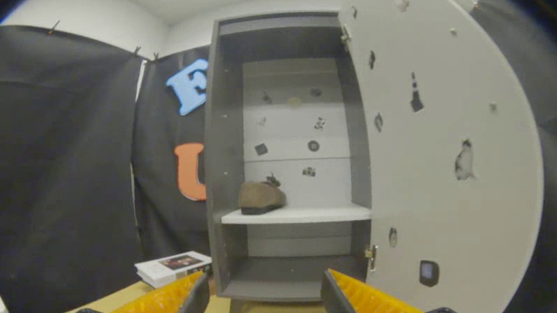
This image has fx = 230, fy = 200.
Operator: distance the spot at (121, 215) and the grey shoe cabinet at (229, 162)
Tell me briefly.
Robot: About 31.2 inches, straight-line.
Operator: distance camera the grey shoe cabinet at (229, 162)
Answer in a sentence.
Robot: I'd estimate 23.8 inches.
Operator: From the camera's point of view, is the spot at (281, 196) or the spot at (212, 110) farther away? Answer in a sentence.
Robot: The spot at (281, 196) is further.
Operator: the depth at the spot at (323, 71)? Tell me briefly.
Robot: 31.8 inches.
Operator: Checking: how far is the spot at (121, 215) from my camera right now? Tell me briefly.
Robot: Depth: 36.4 inches.
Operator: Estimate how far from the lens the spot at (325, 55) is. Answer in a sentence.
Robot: That's 31.1 inches.
